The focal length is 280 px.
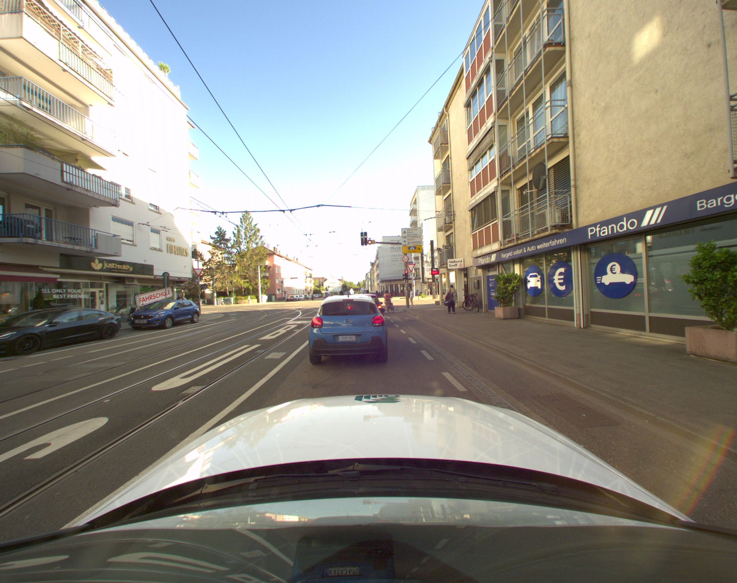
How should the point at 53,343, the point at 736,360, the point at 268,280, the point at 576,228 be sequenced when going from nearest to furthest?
1. the point at 736,360
2. the point at 576,228
3. the point at 53,343
4. the point at 268,280

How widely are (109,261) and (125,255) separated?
4.19 feet

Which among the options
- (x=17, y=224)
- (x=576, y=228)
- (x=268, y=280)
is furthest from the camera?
(x=268, y=280)

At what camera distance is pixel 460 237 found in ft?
59.1

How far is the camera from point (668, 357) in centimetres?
480

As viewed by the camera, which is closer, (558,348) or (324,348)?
(324,348)

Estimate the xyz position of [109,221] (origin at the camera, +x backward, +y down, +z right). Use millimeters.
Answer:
(-16469, -4044, -15795)

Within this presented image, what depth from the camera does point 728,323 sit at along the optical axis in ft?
16.1

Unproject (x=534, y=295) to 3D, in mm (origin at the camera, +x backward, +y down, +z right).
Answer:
(-10636, 206, 6216)

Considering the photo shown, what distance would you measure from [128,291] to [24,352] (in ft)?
40.3

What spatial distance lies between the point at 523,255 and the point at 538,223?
2150 mm

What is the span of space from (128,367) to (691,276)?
1096 centimetres

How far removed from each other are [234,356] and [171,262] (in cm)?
1975

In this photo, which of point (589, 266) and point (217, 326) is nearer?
point (589, 266)

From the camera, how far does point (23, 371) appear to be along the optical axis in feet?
20.7

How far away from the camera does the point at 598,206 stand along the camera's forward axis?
7.55m

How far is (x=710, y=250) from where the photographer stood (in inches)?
183

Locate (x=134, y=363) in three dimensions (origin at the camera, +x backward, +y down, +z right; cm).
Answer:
(-654, 173, -568)

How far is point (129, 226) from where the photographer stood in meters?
17.9

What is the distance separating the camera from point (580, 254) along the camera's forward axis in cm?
817

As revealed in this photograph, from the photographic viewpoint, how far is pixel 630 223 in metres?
6.18

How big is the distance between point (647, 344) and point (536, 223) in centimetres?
495
